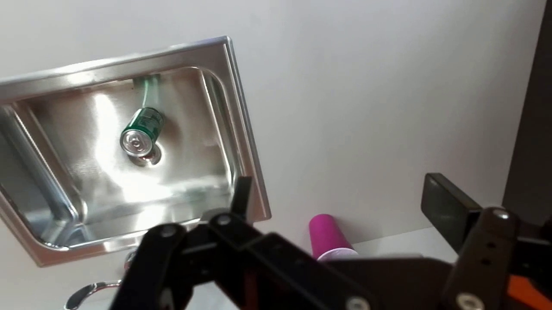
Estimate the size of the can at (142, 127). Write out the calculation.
Real size ≈ 10.0 cm
Opposite edges: (130, 155), (152, 108)
Size in the image = sqrt((152 - 130)^2 + (155 - 108)^2) = 52 px
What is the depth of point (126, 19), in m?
0.457
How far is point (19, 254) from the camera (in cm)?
66.5
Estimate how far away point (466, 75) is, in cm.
56.9
